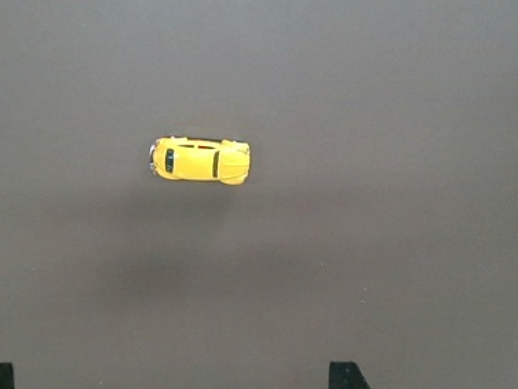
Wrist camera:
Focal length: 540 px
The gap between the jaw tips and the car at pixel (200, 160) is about 16.1 inches.
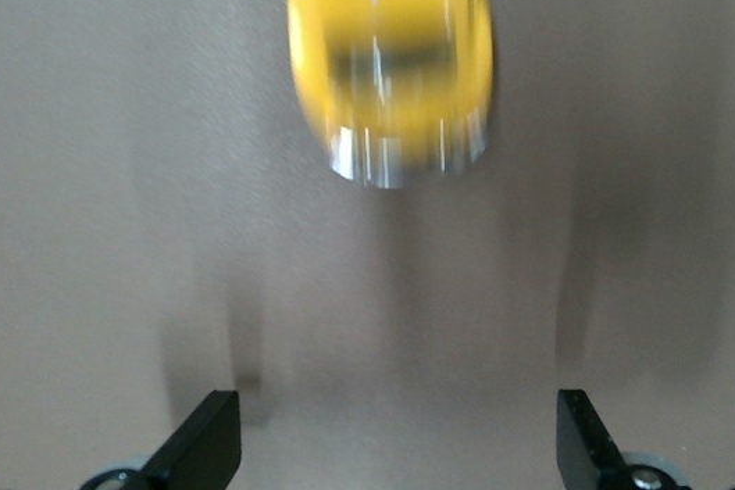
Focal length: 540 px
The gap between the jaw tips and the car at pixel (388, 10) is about 4.5 inches.
